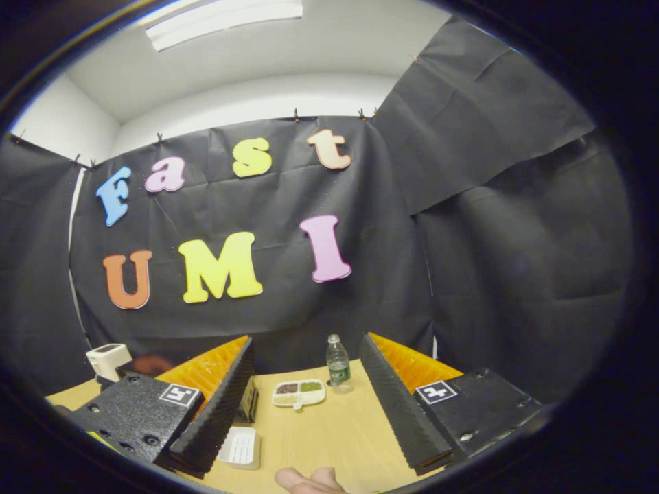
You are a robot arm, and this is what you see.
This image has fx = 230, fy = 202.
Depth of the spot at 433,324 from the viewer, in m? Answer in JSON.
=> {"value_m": 0.942}
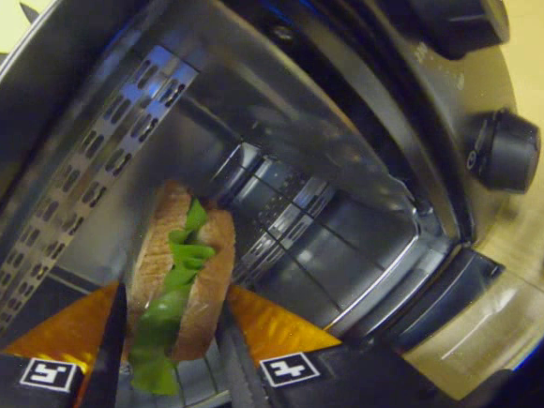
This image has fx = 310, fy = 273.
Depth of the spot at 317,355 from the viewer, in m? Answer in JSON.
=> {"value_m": 0.079}
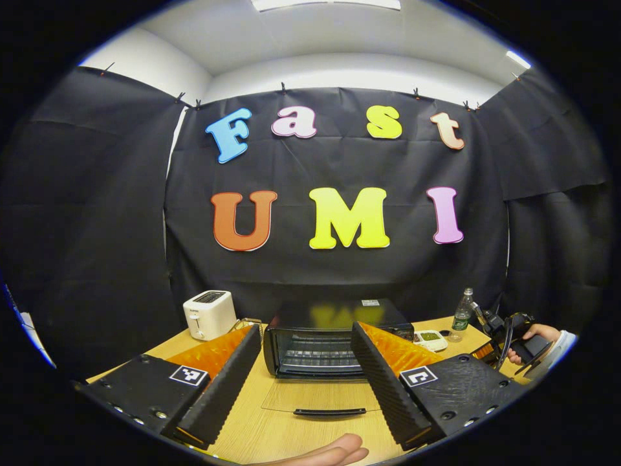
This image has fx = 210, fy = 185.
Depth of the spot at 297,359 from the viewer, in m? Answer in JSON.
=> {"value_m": 0.430}
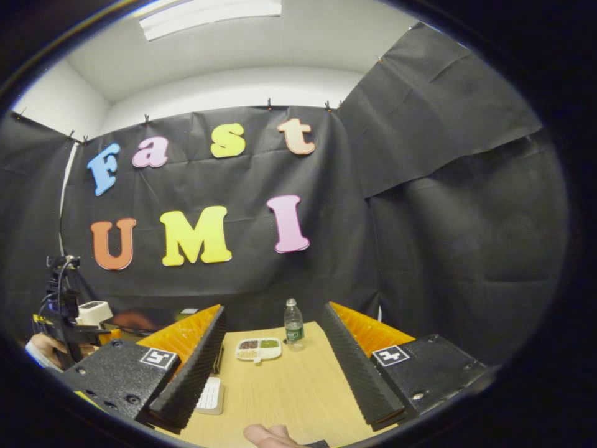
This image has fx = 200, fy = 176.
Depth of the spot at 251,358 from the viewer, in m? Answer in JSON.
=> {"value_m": 0.496}
